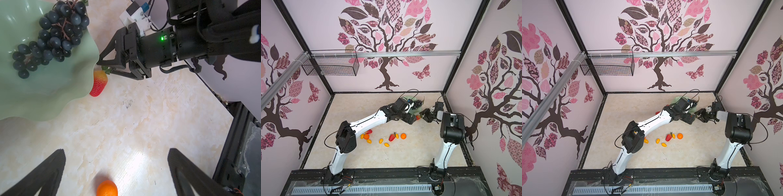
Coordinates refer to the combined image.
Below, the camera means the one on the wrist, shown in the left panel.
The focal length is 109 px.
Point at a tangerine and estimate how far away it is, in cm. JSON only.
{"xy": [107, 188], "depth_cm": 20.0}
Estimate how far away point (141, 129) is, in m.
0.28
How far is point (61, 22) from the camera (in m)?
0.20
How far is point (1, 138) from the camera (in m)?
0.20
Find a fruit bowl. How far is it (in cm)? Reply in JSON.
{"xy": [0, 94], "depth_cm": 18.1}
